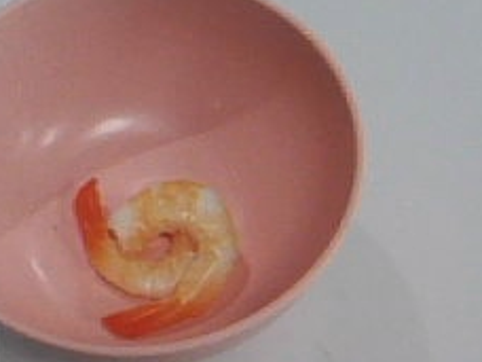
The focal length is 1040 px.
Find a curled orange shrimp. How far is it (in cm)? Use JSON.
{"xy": [165, 248], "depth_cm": 34.2}
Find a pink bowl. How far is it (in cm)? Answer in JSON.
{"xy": [127, 79], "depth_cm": 35.9}
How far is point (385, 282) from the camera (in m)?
0.35
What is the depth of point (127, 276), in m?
0.34
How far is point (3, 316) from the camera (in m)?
0.28
